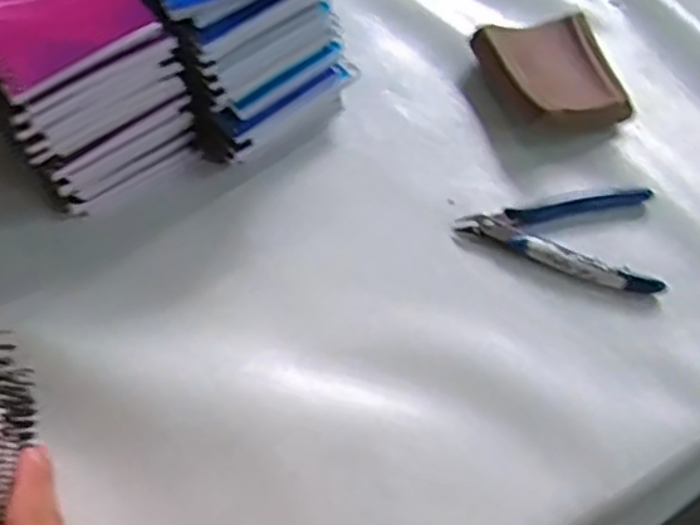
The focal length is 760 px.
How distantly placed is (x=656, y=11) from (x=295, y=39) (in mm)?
285

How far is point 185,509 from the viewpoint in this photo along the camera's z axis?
36.5cm

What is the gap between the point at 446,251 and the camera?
45.4 centimetres

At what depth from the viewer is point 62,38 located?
0.375 m

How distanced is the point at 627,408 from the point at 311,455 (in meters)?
0.172

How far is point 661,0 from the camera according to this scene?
0.570 m

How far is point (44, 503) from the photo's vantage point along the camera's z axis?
1.061ft

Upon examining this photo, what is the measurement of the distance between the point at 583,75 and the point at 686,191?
9.9cm

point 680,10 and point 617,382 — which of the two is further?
point 680,10

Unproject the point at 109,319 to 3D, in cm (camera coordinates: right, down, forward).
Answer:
(-13.4, 3.2, 41.7)

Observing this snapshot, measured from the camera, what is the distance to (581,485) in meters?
0.392

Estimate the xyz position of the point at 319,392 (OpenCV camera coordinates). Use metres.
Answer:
(-0.016, 0.069, 0.404)

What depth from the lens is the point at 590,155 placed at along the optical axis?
48.4 centimetres

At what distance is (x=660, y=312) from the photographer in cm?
43.8

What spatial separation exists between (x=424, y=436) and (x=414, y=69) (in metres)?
0.254

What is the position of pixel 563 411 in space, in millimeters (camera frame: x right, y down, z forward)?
(114, 80, 410)

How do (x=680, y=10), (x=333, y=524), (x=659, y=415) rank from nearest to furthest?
(x=333, y=524)
(x=659, y=415)
(x=680, y=10)

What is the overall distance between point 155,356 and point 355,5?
0.311 m

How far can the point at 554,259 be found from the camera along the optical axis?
44.4cm

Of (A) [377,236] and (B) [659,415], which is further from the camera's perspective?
(A) [377,236]

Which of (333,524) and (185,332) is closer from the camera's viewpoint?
(333,524)

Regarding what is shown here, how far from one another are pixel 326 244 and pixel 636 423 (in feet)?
0.648

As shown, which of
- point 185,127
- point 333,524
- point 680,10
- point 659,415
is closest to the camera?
point 333,524
